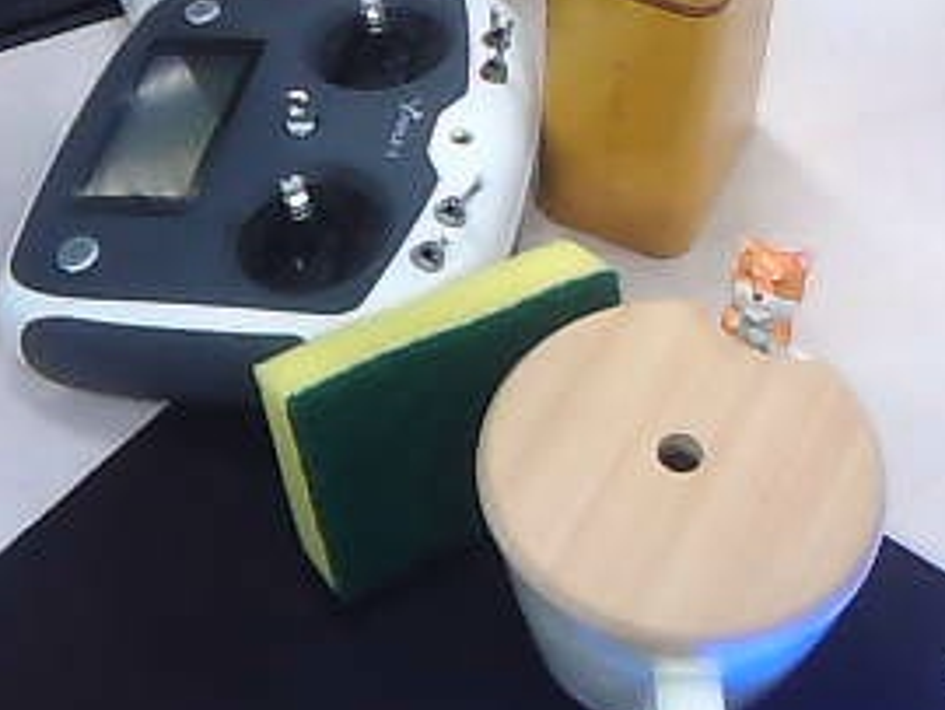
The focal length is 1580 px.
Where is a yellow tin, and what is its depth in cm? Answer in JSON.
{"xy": [663, 15], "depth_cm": 48.3}
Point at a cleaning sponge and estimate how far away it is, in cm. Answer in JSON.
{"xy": [421, 410], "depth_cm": 44.3}
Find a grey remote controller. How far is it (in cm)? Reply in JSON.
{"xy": [271, 180], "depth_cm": 50.7}
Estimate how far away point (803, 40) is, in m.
0.64
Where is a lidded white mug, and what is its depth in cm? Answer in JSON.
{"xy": [680, 512], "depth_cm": 39.4}
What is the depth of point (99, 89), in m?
0.55
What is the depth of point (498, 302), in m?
0.45
